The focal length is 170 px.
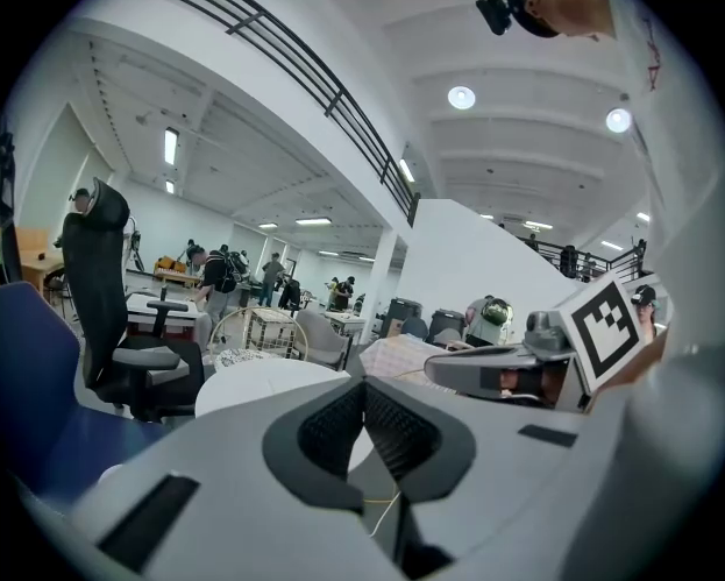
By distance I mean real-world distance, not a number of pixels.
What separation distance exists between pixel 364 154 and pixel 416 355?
9.636 feet

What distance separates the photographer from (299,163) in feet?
7.313

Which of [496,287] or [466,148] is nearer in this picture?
[496,287]

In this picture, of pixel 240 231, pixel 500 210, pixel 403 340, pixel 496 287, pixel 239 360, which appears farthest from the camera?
pixel 500 210

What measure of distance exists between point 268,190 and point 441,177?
5.433m

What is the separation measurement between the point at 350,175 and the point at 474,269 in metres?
3.016

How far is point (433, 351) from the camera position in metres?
1.463

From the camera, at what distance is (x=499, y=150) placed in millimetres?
3303

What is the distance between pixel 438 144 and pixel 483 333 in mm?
5342

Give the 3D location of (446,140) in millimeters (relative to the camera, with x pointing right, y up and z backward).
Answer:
(2358, 4271, -3802)

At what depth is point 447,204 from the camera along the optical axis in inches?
150.17

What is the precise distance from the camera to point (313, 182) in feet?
8.609

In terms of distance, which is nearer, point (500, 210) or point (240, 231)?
point (240, 231)

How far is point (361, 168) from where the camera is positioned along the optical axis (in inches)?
84.24

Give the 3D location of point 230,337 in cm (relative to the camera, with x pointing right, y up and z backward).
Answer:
(-216.8, -76.4, -245.7)

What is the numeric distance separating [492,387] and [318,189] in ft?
10.431

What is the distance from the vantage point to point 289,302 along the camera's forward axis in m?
4.074

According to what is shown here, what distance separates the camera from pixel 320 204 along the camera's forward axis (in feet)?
11.412

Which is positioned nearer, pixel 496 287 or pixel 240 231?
pixel 496 287

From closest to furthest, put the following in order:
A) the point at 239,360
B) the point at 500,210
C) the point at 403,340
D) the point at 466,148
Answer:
the point at 239,360 → the point at 403,340 → the point at 466,148 → the point at 500,210

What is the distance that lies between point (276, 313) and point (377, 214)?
2.210 metres

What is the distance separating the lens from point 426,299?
3.632m

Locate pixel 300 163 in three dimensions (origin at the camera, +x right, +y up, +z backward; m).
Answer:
(-0.923, 1.901, -2.223)
